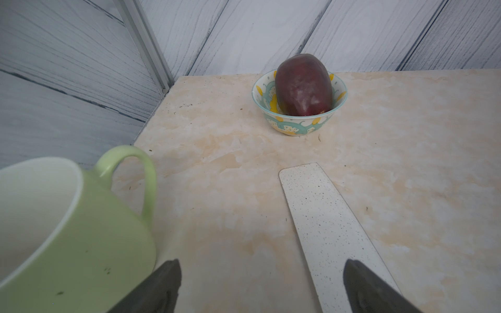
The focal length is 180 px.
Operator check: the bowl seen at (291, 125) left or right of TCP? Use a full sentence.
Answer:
Relative to the gripper, the bowl is on the right.
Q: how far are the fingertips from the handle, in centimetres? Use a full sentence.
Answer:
The distance separating the handle from the fingertips is 10.8 cm.
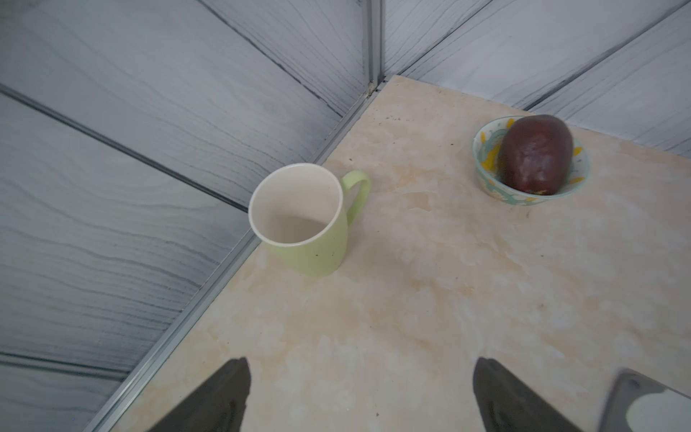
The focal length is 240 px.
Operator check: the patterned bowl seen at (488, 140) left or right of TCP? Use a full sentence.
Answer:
Relative to the gripper, the patterned bowl is on the right.
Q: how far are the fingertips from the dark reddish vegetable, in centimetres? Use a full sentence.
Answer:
The distance separating the dark reddish vegetable from the fingertips is 27.3 cm.
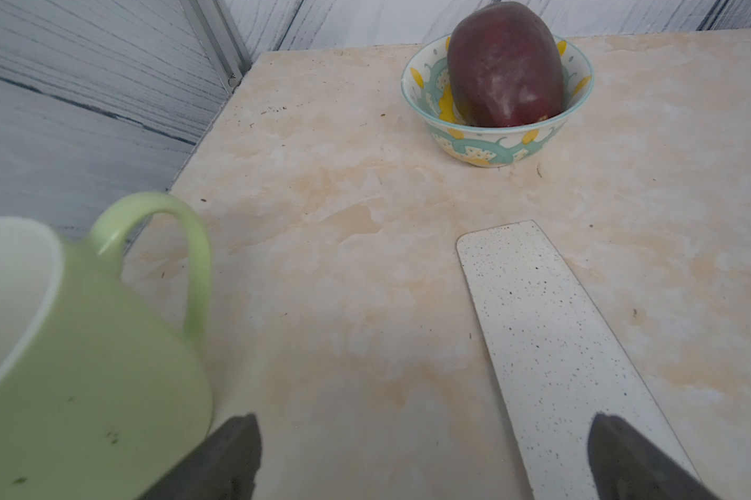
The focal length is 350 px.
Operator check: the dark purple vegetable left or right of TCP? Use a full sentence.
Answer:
Relative to the gripper, the dark purple vegetable is on the right.
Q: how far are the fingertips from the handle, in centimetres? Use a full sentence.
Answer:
The distance separating the handle from the fingertips is 10.9 cm.
